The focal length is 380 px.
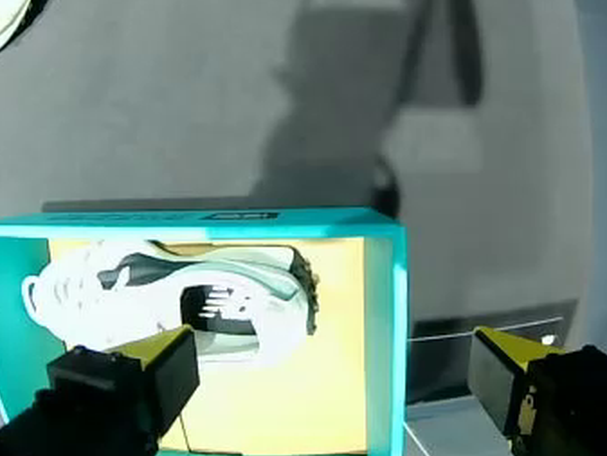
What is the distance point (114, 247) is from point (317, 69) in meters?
0.25

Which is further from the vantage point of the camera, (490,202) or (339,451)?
(339,451)

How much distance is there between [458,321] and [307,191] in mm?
209

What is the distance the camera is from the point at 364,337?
1.208ft

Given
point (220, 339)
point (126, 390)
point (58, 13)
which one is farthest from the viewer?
point (58, 13)

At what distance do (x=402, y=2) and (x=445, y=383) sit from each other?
414 mm

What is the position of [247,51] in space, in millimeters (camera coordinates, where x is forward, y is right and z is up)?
(343, -58, 171)

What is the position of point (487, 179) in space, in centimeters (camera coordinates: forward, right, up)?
(35.3, 18.5, 4.8)

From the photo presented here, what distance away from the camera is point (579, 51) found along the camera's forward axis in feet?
1.08

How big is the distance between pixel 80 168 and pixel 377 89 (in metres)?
0.33

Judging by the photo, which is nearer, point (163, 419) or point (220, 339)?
point (163, 419)

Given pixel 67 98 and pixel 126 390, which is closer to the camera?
pixel 126 390

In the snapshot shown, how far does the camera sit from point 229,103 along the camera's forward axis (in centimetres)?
35.1

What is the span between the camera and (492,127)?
1.134 ft

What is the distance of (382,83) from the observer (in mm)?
344

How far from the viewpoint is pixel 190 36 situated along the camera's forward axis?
1.123 feet

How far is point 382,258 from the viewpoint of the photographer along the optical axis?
269 mm

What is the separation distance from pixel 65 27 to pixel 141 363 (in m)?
0.44

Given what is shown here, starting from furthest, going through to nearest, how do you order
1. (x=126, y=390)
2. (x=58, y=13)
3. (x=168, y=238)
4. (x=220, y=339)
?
1. (x=58, y=13)
2. (x=220, y=339)
3. (x=168, y=238)
4. (x=126, y=390)

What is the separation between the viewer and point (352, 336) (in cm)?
37.5

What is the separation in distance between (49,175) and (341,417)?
0.42 metres

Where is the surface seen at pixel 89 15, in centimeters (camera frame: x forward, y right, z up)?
(34.0, -25.8, 23.4)

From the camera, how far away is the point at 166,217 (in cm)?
30.2
